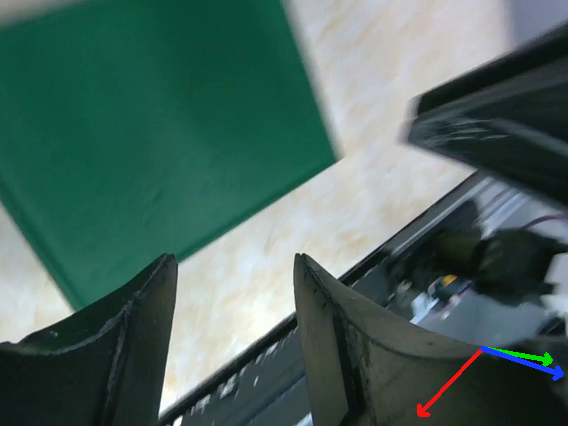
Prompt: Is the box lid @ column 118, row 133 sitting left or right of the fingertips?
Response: Left, that's it.

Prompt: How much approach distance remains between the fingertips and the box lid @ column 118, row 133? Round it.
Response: Around 4 inches forward.

